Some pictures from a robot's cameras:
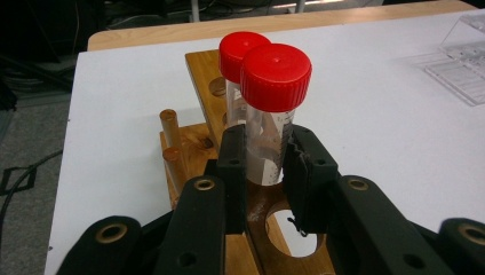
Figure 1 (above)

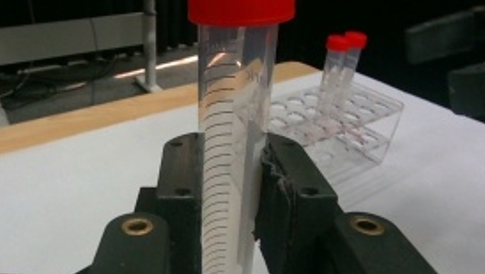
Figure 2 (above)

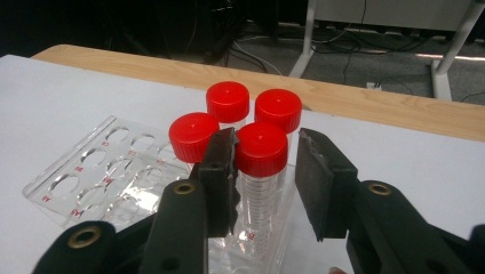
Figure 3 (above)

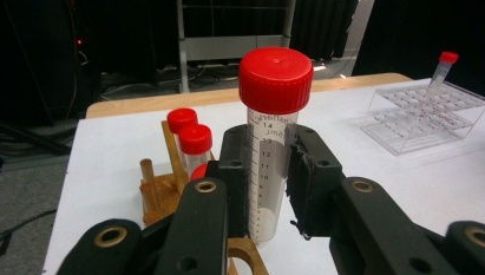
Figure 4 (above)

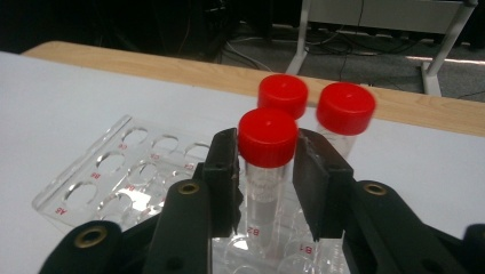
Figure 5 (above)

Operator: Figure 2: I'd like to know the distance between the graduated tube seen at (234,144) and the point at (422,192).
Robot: 37.6 centimeters
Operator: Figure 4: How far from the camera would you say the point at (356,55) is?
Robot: 277.2 centimeters
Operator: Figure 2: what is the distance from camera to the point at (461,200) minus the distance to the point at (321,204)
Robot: 32.7 centimeters
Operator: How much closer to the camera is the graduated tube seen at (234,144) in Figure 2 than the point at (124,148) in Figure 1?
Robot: 13.9 centimeters
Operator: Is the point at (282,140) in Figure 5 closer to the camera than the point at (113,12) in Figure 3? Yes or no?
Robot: yes
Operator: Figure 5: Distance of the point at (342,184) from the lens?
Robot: 6.8 centimeters
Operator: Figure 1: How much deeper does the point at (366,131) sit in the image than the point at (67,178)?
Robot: 5.4 centimeters
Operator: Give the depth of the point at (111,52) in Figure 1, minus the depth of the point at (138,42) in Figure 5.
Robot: -110.1 centimeters
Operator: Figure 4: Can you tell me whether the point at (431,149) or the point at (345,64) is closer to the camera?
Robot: the point at (431,149)
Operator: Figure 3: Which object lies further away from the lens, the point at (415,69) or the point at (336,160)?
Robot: the point at (415,69)
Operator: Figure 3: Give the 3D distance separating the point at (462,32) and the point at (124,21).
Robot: 174.1 centimeters
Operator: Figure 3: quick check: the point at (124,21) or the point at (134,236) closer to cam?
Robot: the point at (134,236)
